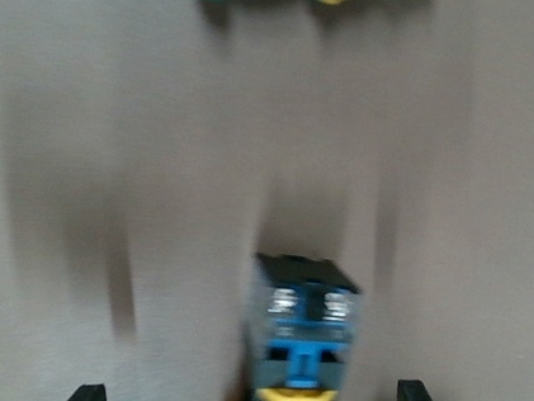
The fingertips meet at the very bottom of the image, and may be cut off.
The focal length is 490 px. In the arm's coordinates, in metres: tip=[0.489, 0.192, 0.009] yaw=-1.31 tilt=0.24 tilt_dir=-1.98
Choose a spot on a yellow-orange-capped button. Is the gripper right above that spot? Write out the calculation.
Yellow-orange-capped button: at (294, 371)
Where the gripper would land: (254, 394)
Offset right in the image: about 0.012 m
Offset up in the image: about 0.014 m
Image right, in the arm's axes = (cos(yaw), sin(yaw)) = (cos(-1.31), sin(-1.31)) = (0.258, -0.966)
Image up, in the arm's axes = (-sin(yaw), cos(yaw)) = (0.966, 0.258)
Move = offset right * image right + offset up * image up = 0.012 * (0.258, -0.966) + 0.014 * (0.966, 0.258) = (0.017, -0.008) m
Target = tip + move = (0.489, 0.192) + (0.017, -0.008) = (0.506, 0.184) m
Distance to move = sqrt(0.017^2 + (-0.008)^2) = 0.019 m
Lined up (within 0.02 m)? 0.019 < 0.02, so yes
